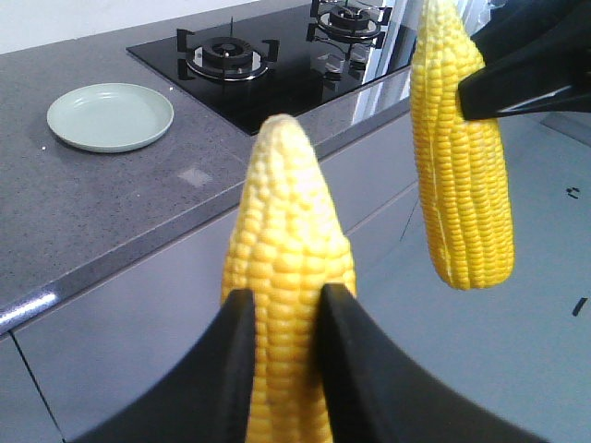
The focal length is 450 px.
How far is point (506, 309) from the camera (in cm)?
181.6
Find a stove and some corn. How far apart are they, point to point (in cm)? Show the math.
Stove: pixel (283, 80), depth ≈ 94.3 cm
Corn: pixel (290, 248), depth ≈ 11.2 cm
Difference in the image plane ≈ 26.7 cm
Depth difference = 94.3 − 11.2 = 83.1 cm
Distance = √(difference in the image plane² + depth difference²) = √(26.7² + 83.1²) = 87.3 cm
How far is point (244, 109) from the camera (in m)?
0.86
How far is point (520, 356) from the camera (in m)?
1.68
